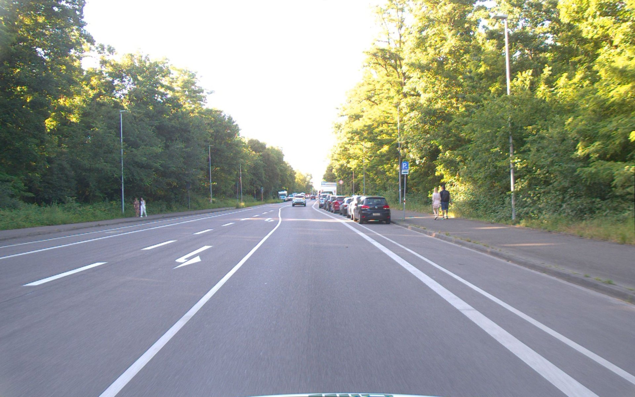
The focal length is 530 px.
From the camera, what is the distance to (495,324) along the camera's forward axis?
657cm

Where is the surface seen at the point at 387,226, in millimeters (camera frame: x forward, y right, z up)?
(26611, 3212, -1457)

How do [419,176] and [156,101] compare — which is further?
[156,101]

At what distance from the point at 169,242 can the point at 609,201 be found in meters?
14.3

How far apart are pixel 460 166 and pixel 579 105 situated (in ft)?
38.8

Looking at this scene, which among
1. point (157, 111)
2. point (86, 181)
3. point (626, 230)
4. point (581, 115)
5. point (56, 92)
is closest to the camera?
point (626, 230)

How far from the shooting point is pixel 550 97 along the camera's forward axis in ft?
73.7

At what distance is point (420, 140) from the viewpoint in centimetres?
3718

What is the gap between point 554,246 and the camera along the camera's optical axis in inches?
561

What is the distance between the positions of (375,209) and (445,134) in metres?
9.54

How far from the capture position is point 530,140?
21.9 m

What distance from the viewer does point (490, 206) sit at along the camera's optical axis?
28.3m

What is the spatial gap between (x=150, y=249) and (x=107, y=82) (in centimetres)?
4229

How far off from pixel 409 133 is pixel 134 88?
28.3 meters

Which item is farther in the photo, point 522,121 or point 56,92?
point 56,92

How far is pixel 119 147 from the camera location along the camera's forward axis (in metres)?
44.2

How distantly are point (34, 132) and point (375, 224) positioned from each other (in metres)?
25.1

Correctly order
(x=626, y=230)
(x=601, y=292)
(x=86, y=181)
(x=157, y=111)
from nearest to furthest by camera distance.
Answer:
(x=601, y=292) < (x=626, y=230) < (x=86, y=181) < (x=157, y=111)

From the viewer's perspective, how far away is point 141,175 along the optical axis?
47195 mm

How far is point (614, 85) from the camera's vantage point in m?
18.5

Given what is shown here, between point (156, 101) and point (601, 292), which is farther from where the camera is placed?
point (156, 101)

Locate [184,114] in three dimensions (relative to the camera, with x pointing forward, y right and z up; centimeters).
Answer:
(5648, -1467, 808)

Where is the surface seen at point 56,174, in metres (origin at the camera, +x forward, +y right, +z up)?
(40.02, -19.97, 1.51)
